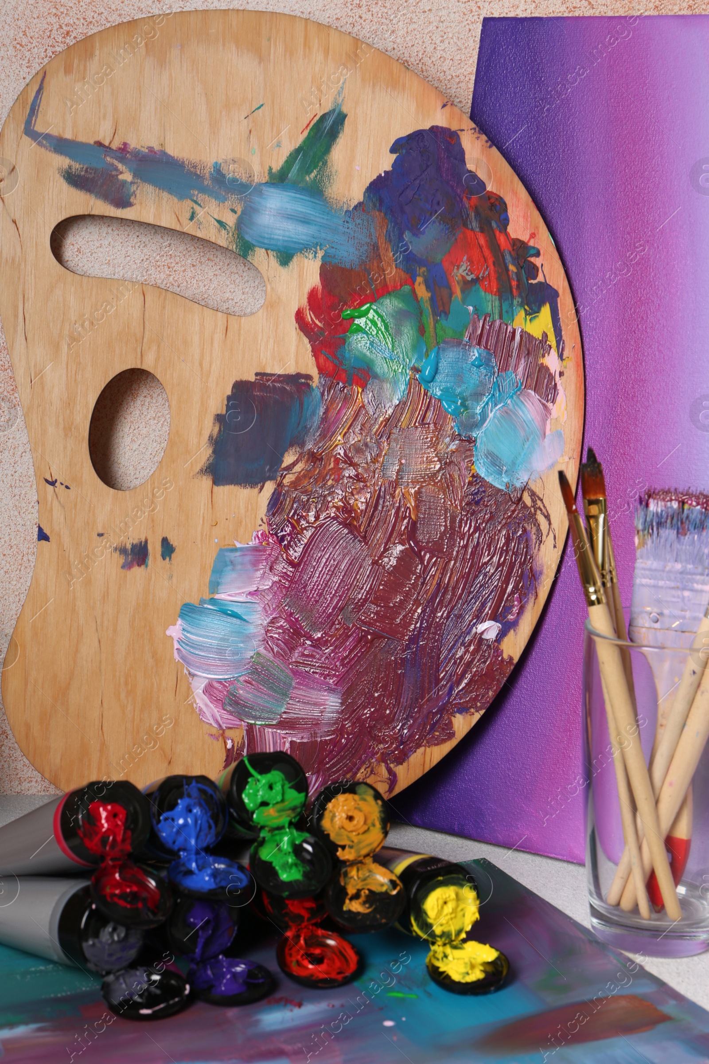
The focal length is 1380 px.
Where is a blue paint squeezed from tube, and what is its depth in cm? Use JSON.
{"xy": [192, 847], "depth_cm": 55.9}
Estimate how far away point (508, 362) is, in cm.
70.1
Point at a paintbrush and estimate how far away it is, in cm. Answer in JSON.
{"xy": [617, 616], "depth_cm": 60.8}
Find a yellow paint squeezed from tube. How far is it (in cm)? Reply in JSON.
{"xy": [461, 960], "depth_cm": 56.3}
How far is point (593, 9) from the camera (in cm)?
71.2
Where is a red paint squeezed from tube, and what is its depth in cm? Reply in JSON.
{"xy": [114, 858], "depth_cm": 55.4}
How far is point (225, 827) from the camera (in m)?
0.574
